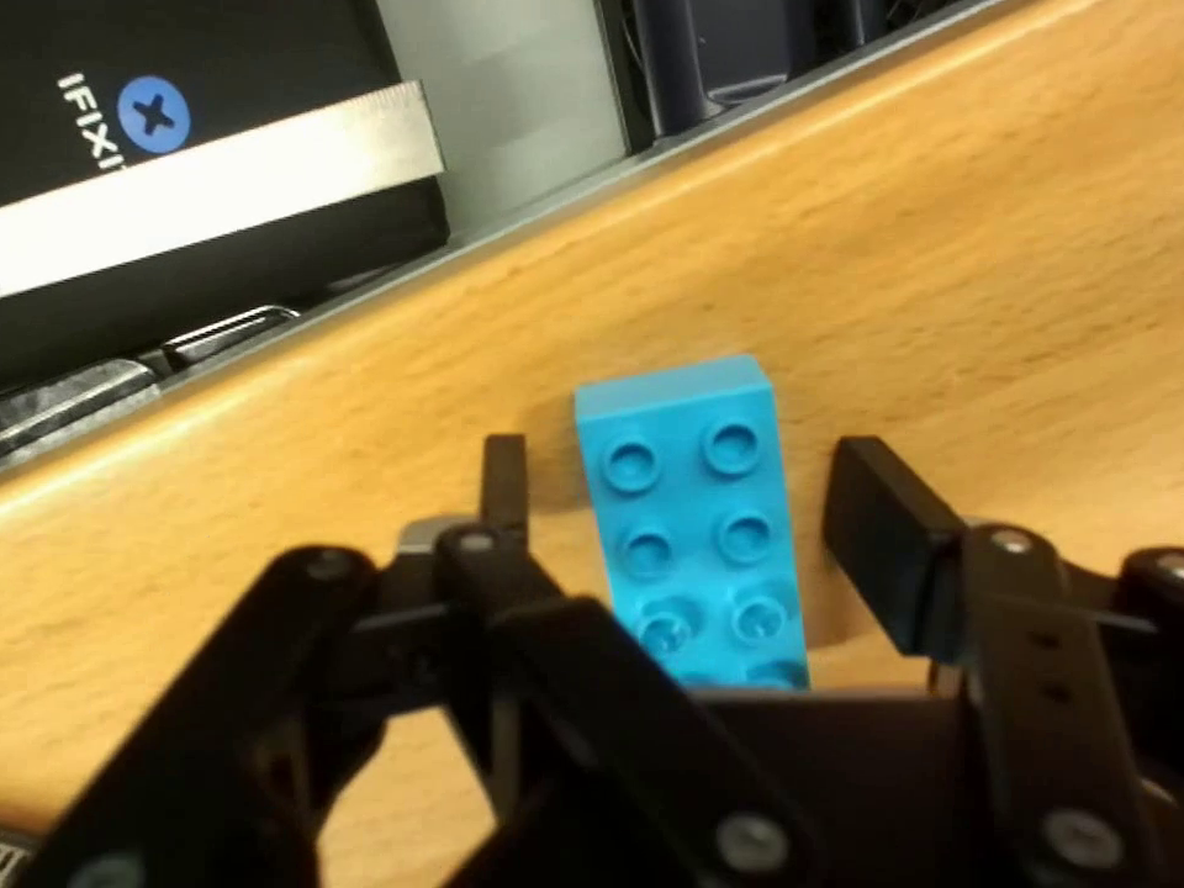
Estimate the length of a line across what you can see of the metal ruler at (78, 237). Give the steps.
True size ≈ 2.7 cm
Edge pixels: (63, 187), (89, 273)
Apparent size = √((89 - 63)² + (273 - 187)²) = 90 px
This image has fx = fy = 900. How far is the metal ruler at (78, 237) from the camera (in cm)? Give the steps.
Distance from the camera = focal length × true size / apparent size = 900 × 2.7 / 90 = 27.0 cm
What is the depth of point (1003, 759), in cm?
7.5
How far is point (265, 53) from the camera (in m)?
0.267
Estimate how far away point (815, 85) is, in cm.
16.6
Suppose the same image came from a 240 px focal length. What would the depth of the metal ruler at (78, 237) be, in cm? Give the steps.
Distance from the camera = focal length × true size / apparent size = 240 × 2.7 / 90 = 7.2 cm
